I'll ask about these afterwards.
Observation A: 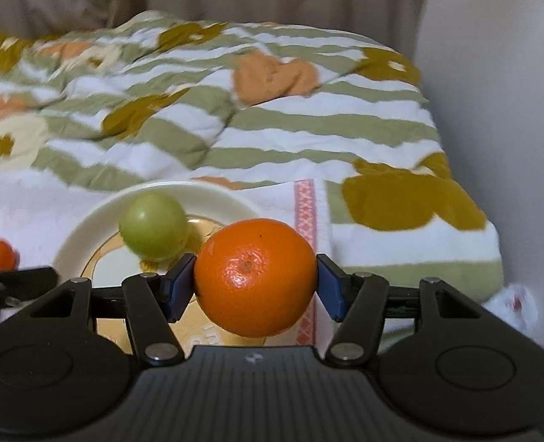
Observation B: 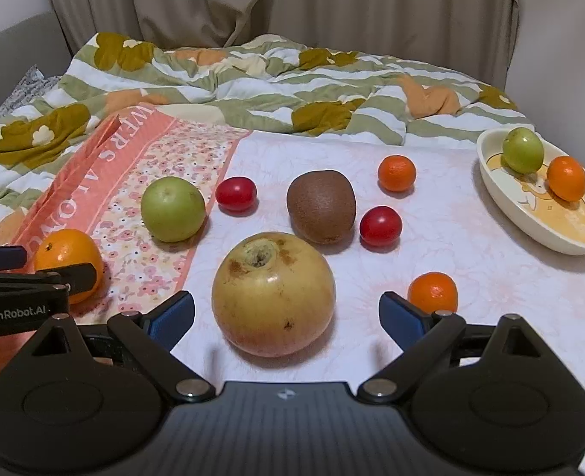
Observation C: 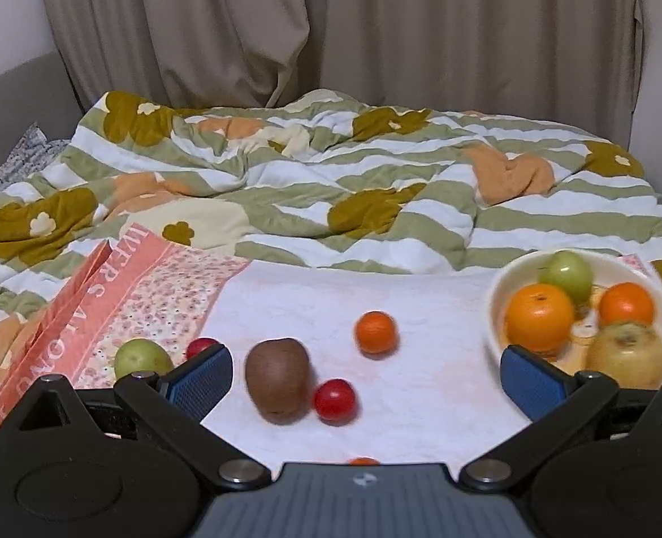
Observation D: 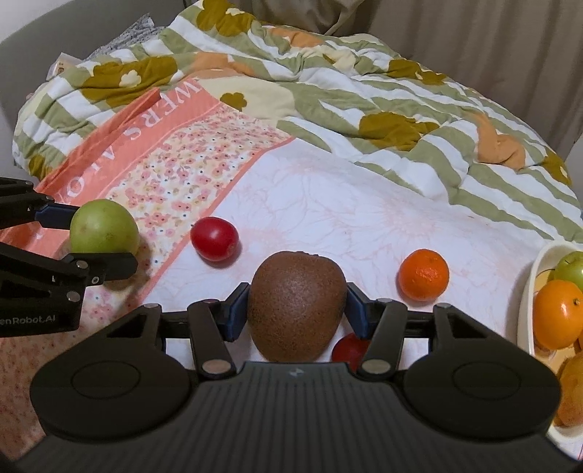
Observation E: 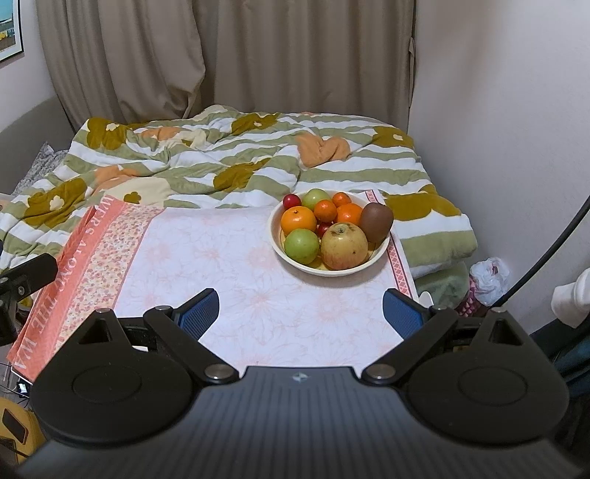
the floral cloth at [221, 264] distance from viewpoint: 43.5 cm
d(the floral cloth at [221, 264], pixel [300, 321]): 16.4 cm
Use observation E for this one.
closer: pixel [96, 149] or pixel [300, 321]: Pixel [300, 321]
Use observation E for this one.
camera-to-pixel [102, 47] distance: 100.1 cm
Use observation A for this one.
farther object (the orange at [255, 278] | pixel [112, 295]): The orange at [255, 278]
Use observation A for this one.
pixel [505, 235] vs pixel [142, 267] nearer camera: Pixel [142, 267]
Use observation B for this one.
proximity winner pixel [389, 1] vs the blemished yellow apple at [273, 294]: The blemished yellow apple at [273, 294]
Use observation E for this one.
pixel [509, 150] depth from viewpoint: 63.8 cm
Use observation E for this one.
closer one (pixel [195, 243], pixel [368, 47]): Pixel [195, 243]
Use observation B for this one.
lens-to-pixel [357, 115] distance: 65.4 cm
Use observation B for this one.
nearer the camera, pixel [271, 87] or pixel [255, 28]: Pixel [271, 87]
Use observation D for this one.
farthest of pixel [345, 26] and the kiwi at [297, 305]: Pixel [345, 26]
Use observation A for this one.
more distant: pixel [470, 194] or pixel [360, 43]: Pixel [360, 43]
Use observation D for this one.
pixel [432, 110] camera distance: 65.9 cm
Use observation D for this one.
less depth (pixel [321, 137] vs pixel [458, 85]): Pixel [321, 137]
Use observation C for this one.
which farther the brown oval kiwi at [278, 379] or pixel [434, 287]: Pixel [434, 287]
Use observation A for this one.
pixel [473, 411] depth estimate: 3.8 cm
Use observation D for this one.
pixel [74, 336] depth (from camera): 14.0 cm
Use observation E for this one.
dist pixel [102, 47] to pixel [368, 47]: 151.0 cm
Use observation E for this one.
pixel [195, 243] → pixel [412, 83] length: 134.6 cm
